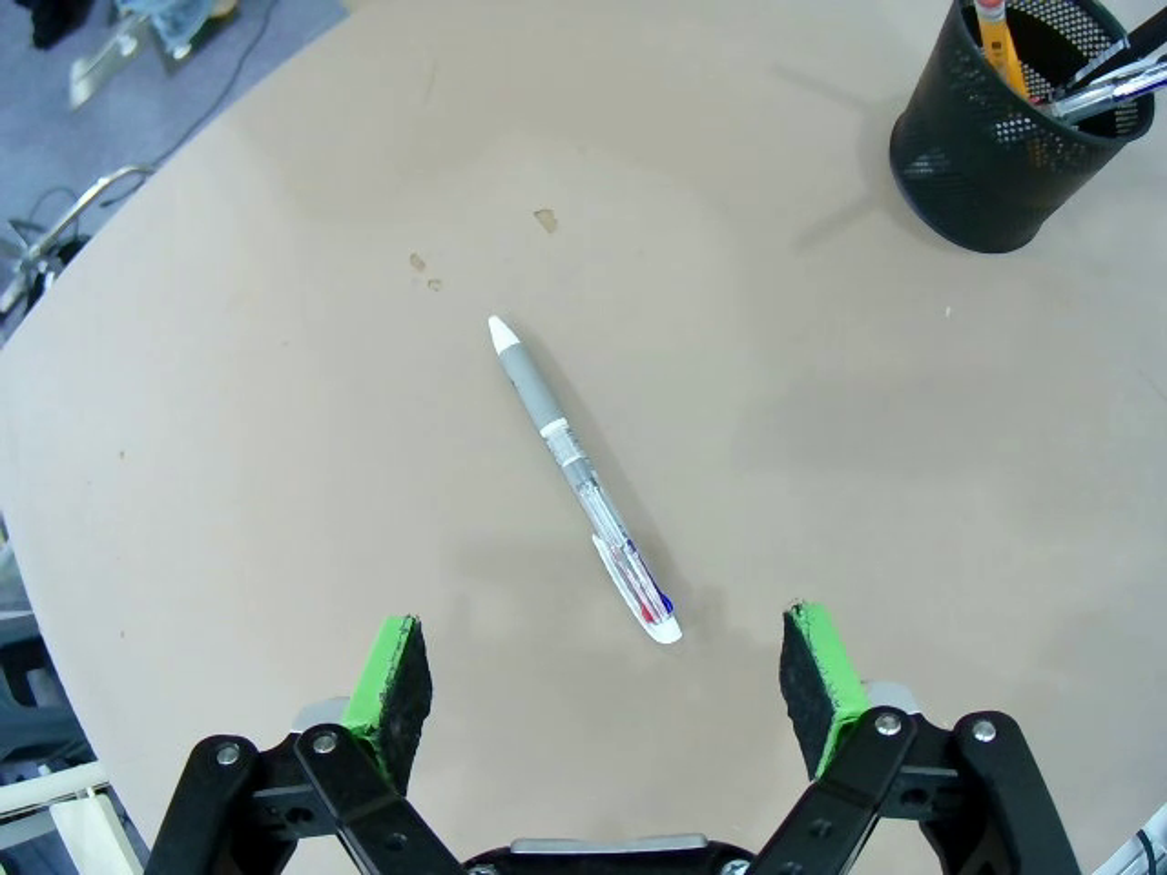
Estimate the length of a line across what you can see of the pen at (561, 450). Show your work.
True span ≈ 13.9 cm
Edges: (489, 323), (671, 641)
Span in pixels = √((671 − 489)² + (641 − 323)²) = 366 px
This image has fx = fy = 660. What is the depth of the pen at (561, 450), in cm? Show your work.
Distance from the camera = focal length × true span ÷ span in pixels = 660 × 13.9 ÷ 366 = 25.1 cm
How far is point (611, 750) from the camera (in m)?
0.237
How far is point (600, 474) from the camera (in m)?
0.250
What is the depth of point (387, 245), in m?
0.273
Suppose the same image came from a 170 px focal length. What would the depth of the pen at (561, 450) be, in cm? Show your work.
Distance from the camera = focal length × true span ÷ span in pixels = 170 × 13.9 ÷ 366 = 6.5 cm
